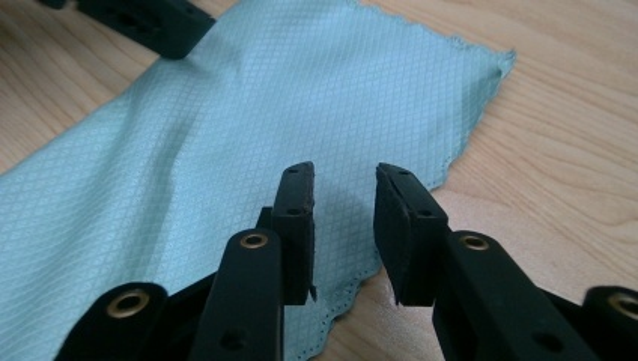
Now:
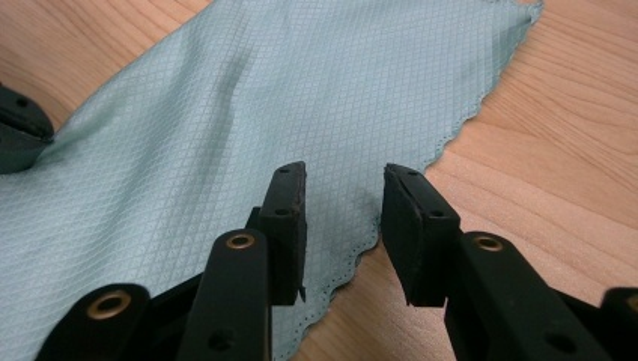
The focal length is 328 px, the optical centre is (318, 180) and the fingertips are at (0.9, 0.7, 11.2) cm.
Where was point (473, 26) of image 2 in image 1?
[442, 76]
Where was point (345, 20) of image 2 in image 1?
[303, 71]
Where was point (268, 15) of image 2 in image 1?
[220, 69]
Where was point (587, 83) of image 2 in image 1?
[564, 139]
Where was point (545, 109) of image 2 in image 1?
[519, 171]
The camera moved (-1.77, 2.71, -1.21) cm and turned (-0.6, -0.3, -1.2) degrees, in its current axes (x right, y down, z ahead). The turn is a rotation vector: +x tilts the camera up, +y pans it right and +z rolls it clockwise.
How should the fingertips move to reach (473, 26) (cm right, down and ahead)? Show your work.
In image 1: (442, 76)
Lens distortion: small
Corrected for the turn = (442, 76) rotated by (0.6, 0.3, 1.2) degrees = (447, 75)
Shift in y = 75 - 26 = 49 px
Pixels from centre = 75 - 180 = -105 px
Depth = (focal length · move down - pixels from centre · move ahead) / shift = (328 · 2.71 - (-105) · (-1.21)) / 49 = (888.88 - 127.05) / 49 = 761.83 / 49 = 15.5 cm
Right of the camera = (x - centre x) · depth / focal length = (473 - 318) · 15.5 / 328 = 7.3 cm
Down from the camera = (y - centre y) · depth / focal length = (26 - 180) · 15.5 / 328 = -7.3 cm
From the fingertips = (right, down, depth) - fingertips = (7.3, -7.3, 15.5) - (0.9, 0.7, 11.2) = (6.4, -8.0, 4.3) cm
Would closing now pinch that exact spot? no
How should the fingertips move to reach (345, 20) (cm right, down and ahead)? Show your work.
In image 1: (303, 71)
Lens distortion: small
Corrected for the turn = (303, 71) rotated by (0.6, 0.3, 1.2) degrees = (307, 67)
Shift in y = 67 - 20 = 47 px
Pixels from centre = 67 - 180 = -113 px
Depth = (focal length · move down - pixels from centre · move ahead) / shift = (328 · 2.71 - (-113) · (-1.21)) / 47 = (888.88 - 136.73) / 47 = 752.15 / 47 = 16.0 cm
Right of the camera = (x - centre x) · depth / focal length = (345 - 318) · 16.0 / 328 = 1.3 cm
Down from the camera = (y - centre y) · depth / focal length = (20 - 180) · 16.0 / 328 = -7.8 cm
From the fingertips = (right, down, depth) - fingertips = (1.3, -7.8, 16.0) - (0.9, 0.7, 11.2) = (0.4, -8.5, 4.8) cm
Would closing now pinch that exact spot? no
